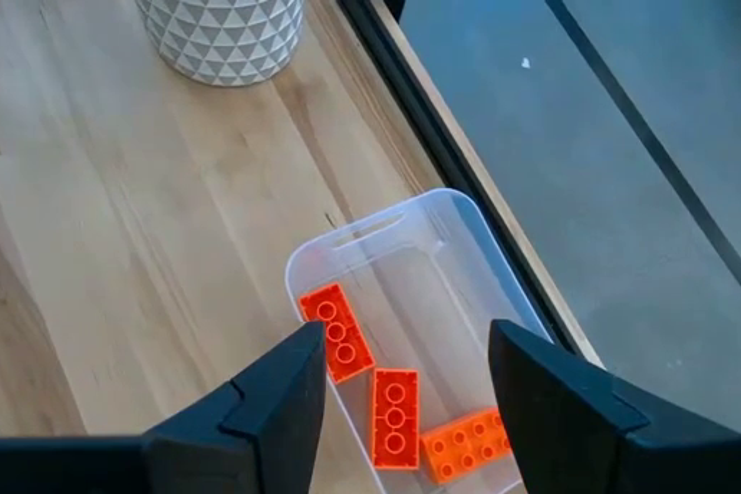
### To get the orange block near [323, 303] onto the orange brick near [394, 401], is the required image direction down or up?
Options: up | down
down

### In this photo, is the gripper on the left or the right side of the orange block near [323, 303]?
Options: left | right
right

